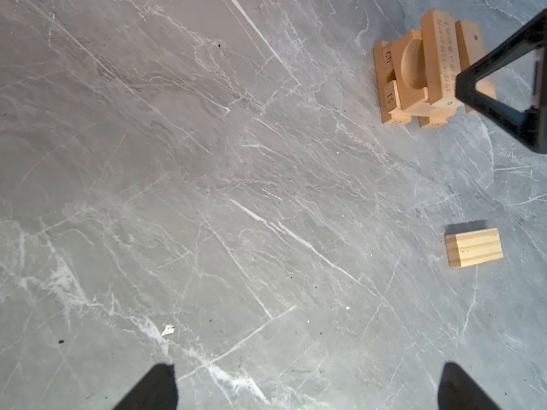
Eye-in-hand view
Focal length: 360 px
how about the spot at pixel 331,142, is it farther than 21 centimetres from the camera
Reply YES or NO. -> YES
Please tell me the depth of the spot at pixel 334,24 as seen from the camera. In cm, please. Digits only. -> 33.0
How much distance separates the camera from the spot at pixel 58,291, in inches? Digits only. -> 9.1
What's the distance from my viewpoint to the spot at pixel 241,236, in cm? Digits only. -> 27.3
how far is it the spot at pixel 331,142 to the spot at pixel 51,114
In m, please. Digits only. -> 0.205
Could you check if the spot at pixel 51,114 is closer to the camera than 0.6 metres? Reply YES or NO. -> YES
